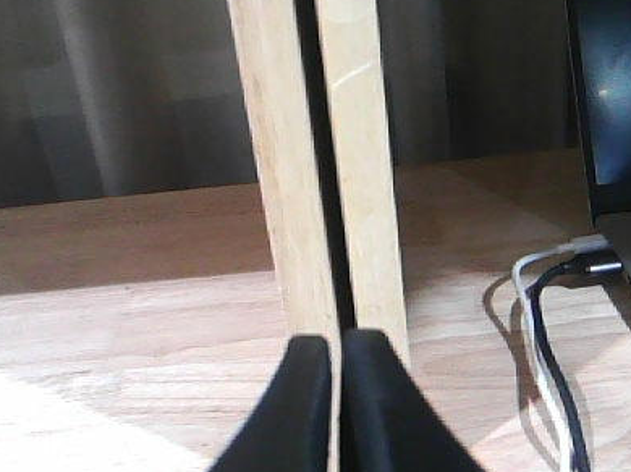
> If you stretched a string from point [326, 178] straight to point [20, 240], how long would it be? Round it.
0.36 meters.
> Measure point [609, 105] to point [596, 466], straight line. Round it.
0.22 meters.
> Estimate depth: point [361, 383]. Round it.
0.10 meters.
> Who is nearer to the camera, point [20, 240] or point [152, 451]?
Point [152, 451].
